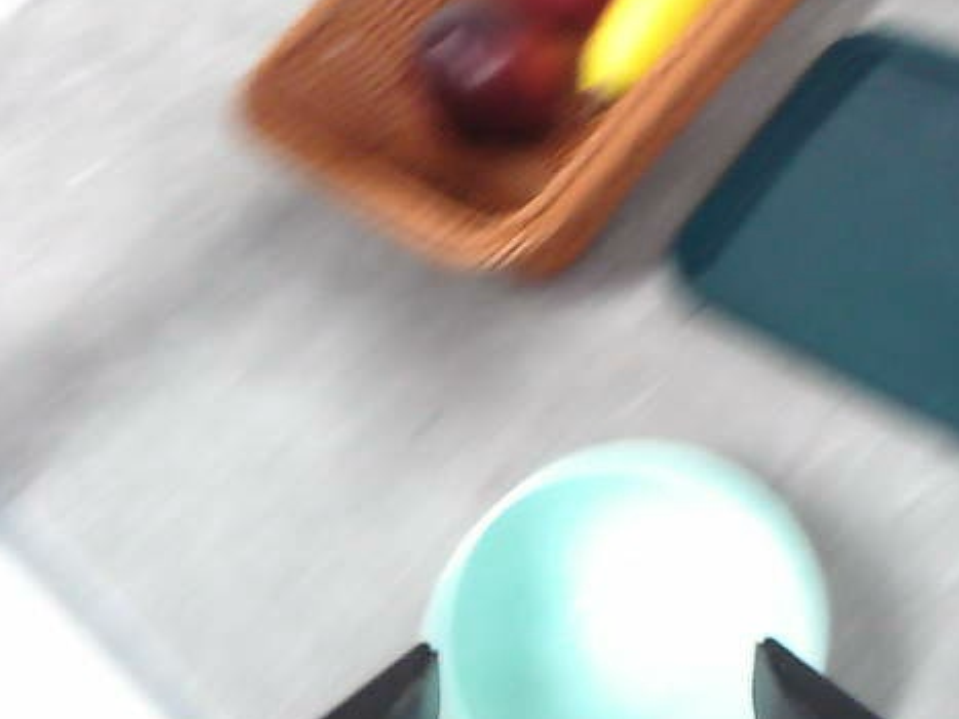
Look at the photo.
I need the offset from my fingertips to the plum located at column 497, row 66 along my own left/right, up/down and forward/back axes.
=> 40 millimetres to the left, 81 millimetres up, 326 millimetres forward.
